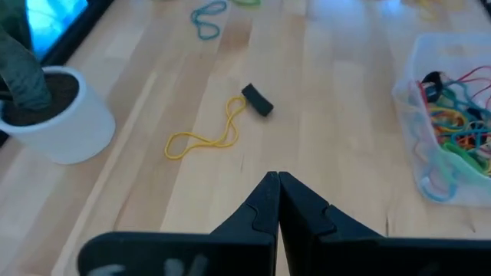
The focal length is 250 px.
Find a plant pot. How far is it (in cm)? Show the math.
Position in the image: (70, 137)
Endpoints: (36, 150), (91, 88)
Size in the image = √((91 − 36)² + (150 − 88)²) = 83 px
Real size ≈ 9.2 cm
Depth = focal length × real size / size in the image = 250 × 9.2 / 83 = 27.7 cm
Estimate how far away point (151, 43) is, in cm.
42.4
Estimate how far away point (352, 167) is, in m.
0.296
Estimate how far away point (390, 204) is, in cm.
27.2
